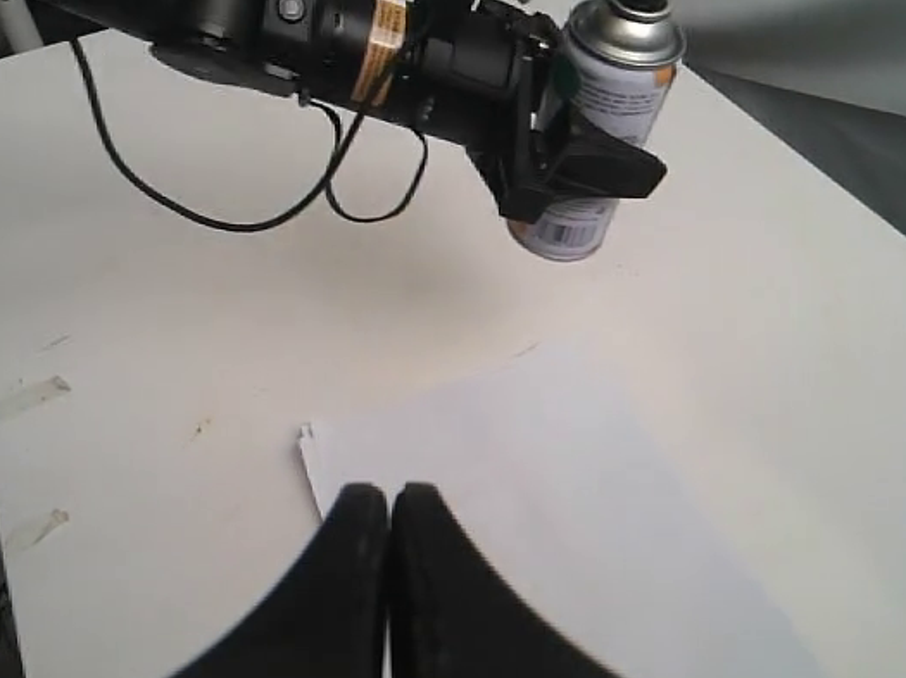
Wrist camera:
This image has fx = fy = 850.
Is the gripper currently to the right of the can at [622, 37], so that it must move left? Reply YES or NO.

NO.

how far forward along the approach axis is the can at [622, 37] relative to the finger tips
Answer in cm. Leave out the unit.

33.1

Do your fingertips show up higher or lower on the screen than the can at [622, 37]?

Lower.

